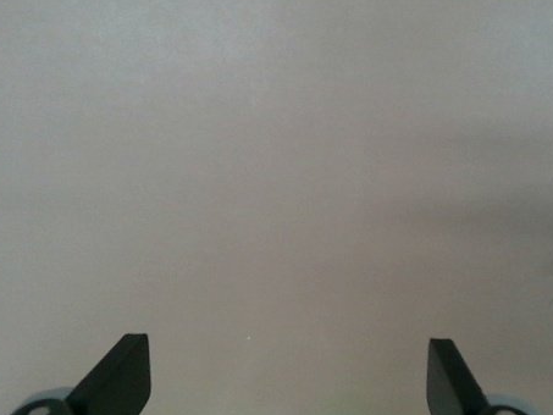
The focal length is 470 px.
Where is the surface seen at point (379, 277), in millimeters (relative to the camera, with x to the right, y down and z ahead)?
(140, 95, 638)

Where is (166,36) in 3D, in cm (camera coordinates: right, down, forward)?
(-13.5, -21.3, 59.0)

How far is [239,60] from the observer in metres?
0.58

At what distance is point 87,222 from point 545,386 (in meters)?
0.68

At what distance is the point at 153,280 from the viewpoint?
685mm

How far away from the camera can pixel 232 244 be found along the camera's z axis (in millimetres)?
653

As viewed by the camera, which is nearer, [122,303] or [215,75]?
[215,75]

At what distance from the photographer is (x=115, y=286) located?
2.282ft

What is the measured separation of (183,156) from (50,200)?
200 mm

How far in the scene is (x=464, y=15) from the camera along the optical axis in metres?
0.54

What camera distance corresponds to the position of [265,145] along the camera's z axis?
0.61 m

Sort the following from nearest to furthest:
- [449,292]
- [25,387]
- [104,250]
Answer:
1. [449,292]
2. [104,250]
3. [25,387]

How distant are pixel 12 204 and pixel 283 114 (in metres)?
0.40

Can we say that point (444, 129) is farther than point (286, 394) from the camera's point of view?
No

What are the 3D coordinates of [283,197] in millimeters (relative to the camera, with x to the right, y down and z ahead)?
(11, -14, 625)

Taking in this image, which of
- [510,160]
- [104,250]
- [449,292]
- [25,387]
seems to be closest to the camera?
[510,160]

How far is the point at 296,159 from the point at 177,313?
0.28 meters

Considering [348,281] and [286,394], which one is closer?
[348,281]

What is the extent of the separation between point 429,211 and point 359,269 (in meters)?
0.12

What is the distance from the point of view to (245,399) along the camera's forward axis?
71.7 cm

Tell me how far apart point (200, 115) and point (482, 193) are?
0.38 m

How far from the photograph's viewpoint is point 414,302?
64.1cm

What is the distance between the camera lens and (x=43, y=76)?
2.056 ft
